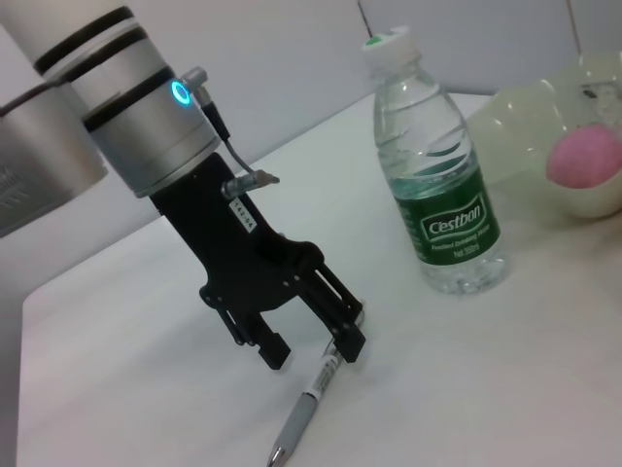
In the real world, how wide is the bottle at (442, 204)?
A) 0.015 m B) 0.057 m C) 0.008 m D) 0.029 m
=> B)
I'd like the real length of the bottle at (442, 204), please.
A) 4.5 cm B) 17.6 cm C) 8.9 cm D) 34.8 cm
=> B)
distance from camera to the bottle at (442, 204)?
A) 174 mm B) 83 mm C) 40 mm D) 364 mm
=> D)
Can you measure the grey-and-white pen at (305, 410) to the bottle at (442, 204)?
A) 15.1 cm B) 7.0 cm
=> A)
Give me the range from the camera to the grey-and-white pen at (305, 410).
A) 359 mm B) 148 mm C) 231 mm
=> A)
